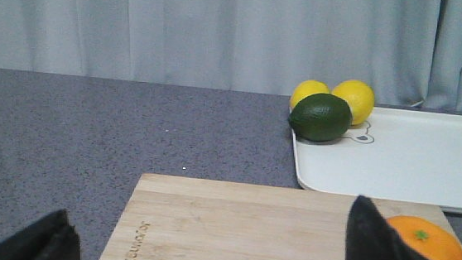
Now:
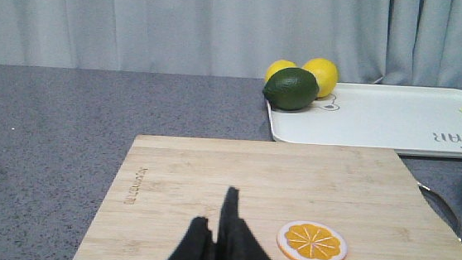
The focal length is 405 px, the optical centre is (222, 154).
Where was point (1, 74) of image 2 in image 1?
[5, 81]
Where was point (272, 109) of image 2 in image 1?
[298, 140]
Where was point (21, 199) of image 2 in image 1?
hidden
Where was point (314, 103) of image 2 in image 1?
[345, 133]
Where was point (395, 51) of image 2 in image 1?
[440, 72]
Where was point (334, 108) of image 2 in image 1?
[368, 140]
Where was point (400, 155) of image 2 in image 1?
[447, 211]
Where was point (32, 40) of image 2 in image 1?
[40, 44]
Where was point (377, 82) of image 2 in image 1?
[416, 105]
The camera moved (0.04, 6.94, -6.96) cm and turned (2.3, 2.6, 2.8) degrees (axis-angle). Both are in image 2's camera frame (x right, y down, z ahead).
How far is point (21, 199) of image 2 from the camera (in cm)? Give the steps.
In image 1: hidden, so can't triangulate
Depth by eye ≈ 41.9 cm
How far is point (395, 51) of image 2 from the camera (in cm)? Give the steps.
In image 1: (440, 72)
Lens distortion: small
With the camera's turn undone = (440, 72) rotated by (-2.3, -2.6, -2.8) degrees = (412, 81)
Shift in y = 81 − 51 = 30 px
Pixels from centre = 81 − 154 = -73 px
Depth = (focal length × move down − pixels from centre × move ahead) / shift = (405 × 6.94 − (-73) × (-6.96)) / 30 = (2810.7 − 508.08) / 30 = 2302.62 / 30 = 76.8 cm
